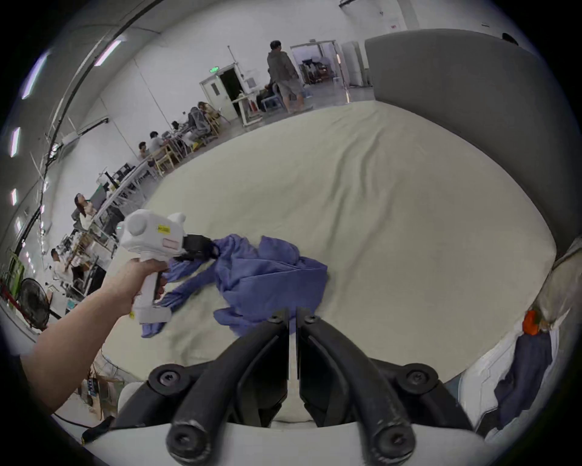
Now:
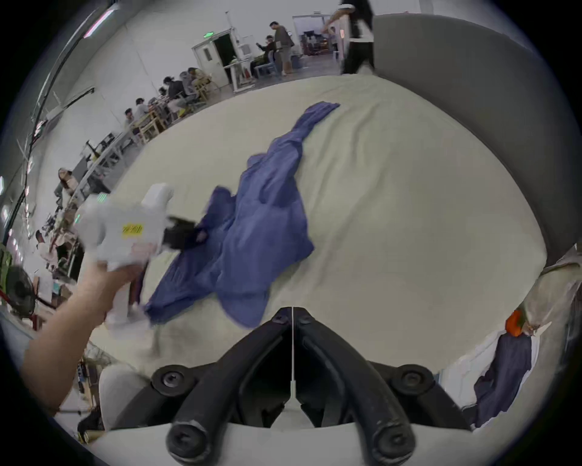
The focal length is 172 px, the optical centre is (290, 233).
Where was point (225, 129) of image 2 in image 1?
[241, 163]
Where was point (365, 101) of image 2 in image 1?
[368, 128]
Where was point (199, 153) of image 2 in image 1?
[217, 186]
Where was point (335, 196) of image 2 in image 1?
[348, 223]
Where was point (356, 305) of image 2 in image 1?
[374, 321]
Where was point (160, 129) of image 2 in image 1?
[175, 162]
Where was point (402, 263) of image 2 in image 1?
[413, 279]
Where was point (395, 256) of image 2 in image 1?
[407, 273]
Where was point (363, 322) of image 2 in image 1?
[381, 335]
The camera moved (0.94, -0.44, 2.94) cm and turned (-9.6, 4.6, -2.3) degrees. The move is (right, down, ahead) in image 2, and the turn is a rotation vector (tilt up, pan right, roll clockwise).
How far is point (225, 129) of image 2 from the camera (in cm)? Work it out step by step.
In image 1: (241, 163)
Lens distortion: too large to triangulate
Depth by eye ≈ 59.4 cm
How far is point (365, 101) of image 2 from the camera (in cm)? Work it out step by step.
In image 1: (368, 128)
Lens distortion: too large to triangulate
Depth by eye ≈ 52.6 cm
